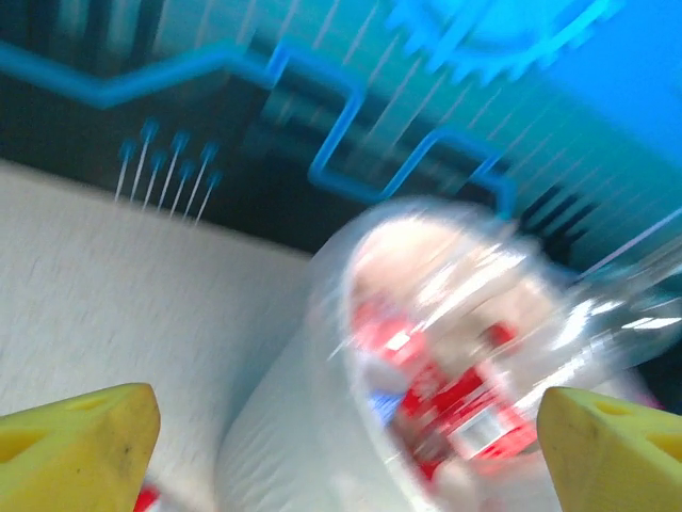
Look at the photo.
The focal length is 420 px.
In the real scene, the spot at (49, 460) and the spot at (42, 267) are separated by 49.6 cm, point to point.
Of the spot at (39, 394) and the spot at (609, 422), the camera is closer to the spot at (609, 422).
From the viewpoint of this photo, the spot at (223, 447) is 42.5 cm away.
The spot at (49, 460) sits 6.2 cm from the camera.
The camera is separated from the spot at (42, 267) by 46.2 cm.
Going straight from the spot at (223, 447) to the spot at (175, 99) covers 38.7 cm.
